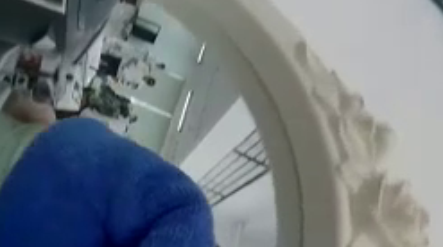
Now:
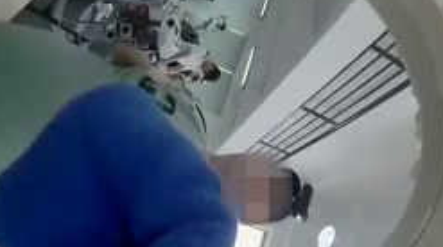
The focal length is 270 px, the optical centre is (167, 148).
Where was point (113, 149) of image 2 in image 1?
moved
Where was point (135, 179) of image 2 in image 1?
moved
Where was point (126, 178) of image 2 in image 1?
moved
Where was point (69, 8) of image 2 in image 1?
out of view
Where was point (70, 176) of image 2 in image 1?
moved
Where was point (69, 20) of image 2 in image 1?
out of view
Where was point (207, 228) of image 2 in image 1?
on the gripper
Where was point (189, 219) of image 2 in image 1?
on the gripper
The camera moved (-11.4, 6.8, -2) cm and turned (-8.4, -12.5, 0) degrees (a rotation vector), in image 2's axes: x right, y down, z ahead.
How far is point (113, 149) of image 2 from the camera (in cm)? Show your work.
Same point in image 1: it moved, so can't triangulate
Depth ≈ 10.4 cm
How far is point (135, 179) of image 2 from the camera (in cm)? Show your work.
Same point in image 1: it moved, so can't triangulate
Depth ≈ 10.4 cm
